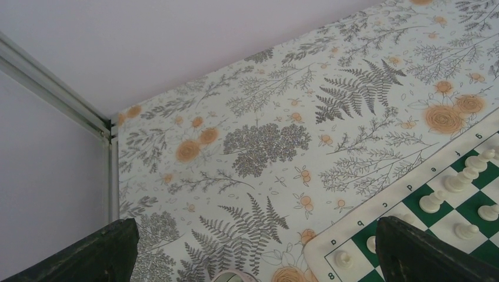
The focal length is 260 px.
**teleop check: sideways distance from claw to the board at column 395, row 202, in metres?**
0.17 right

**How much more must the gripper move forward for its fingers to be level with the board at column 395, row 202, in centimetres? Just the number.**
17

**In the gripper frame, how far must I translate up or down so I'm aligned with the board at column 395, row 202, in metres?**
0.12 down

